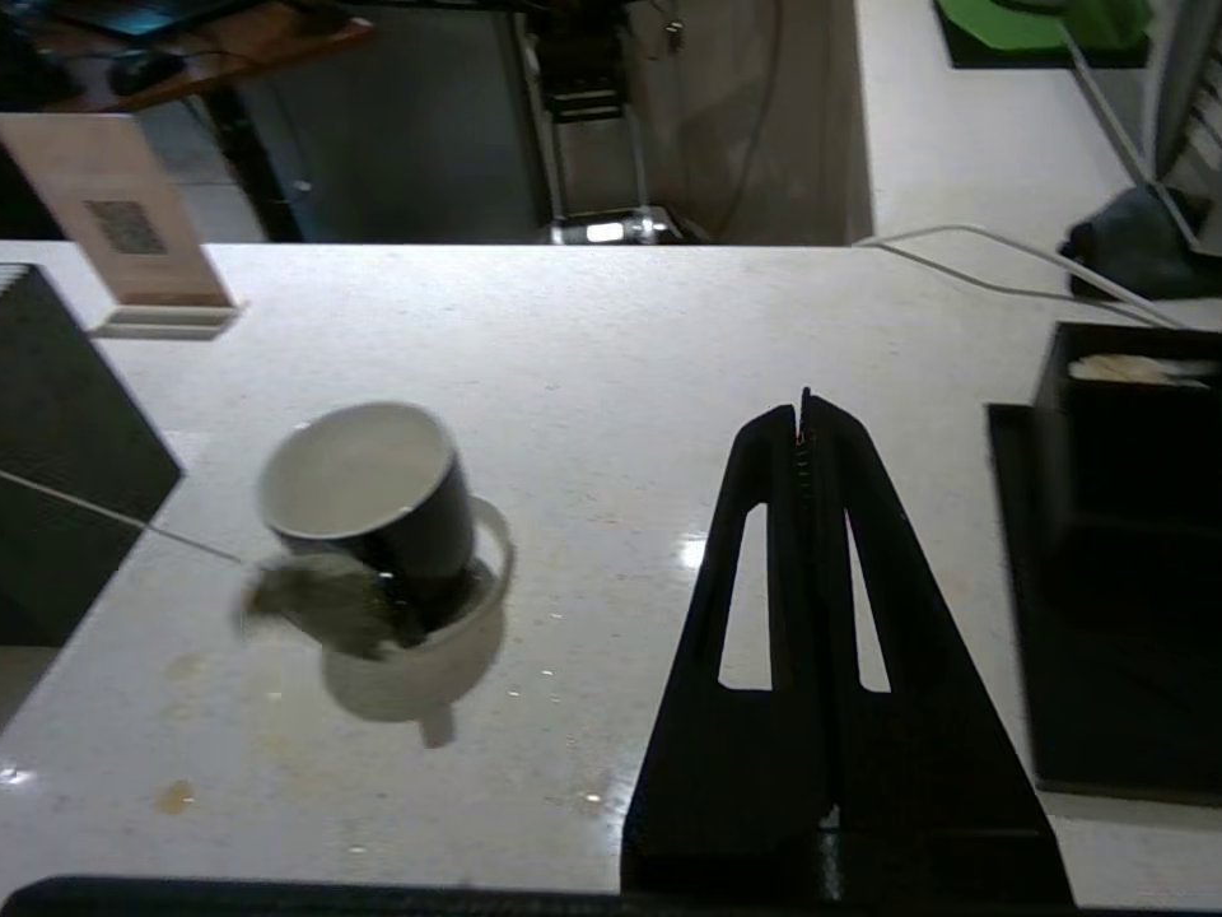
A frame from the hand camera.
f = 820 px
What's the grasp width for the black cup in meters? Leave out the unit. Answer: 0.10
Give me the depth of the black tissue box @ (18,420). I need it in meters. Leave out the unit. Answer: 0.41
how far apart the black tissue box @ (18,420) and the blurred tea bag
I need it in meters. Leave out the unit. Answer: 0.19
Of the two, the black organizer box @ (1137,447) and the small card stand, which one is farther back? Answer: small card stand
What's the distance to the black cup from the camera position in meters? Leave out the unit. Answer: 0.37
